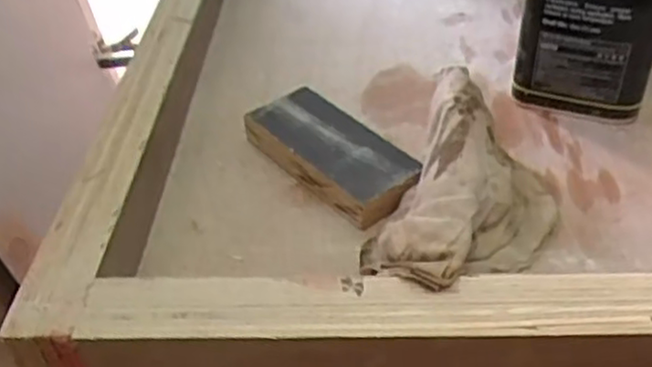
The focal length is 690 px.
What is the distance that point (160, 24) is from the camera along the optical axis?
1.760 feet

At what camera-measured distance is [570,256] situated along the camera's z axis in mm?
382

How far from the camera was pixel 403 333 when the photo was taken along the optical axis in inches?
11.78

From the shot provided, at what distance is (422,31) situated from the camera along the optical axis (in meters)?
0.592

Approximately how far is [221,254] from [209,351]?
0.328 feet

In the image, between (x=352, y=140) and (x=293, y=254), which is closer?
(x=293, y=254)

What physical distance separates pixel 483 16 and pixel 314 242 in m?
0.293

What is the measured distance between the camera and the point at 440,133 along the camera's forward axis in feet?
1.272

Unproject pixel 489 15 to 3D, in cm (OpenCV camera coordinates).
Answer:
(14.1, -14.5, 59.7)

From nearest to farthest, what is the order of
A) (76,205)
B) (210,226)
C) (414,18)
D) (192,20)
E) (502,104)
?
(76,205)
(210,226)
(502,104)
(192,20)
(414,18)

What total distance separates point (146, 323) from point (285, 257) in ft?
0.348

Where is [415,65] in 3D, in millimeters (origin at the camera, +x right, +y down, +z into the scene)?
(70, -92, 543)

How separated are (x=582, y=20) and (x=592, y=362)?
22.7 centimetres

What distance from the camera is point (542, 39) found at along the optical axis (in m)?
0.452

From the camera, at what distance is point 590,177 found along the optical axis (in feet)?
1.418

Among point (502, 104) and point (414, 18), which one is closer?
point (502, 104)

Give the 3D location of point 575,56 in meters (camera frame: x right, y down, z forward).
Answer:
(0.162, -0.082, 0.450)

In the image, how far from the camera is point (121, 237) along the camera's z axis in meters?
0.366

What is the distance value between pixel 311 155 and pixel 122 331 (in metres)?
0.172

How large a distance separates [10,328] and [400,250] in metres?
0.186

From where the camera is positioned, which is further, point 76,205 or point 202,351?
point 76,205

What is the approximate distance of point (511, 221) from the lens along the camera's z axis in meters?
0.397

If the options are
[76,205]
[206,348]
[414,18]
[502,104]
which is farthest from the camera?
[414,18]
